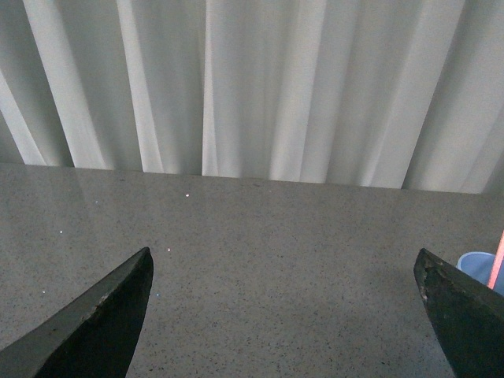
<question>What's the remaining forward stroke to the chopstick located at (494,279)? (Unit: cm) Roughly is fine. Digits only.</question>
<answer>15</answer>
<question>Aligning with the chopstick located at (494,279). Lateral correction? Vertical correction? (Unit: cm) Roughly is fine. Digits only. Count right and up as positive.</question>
<answer>[+24, -16]</answer>
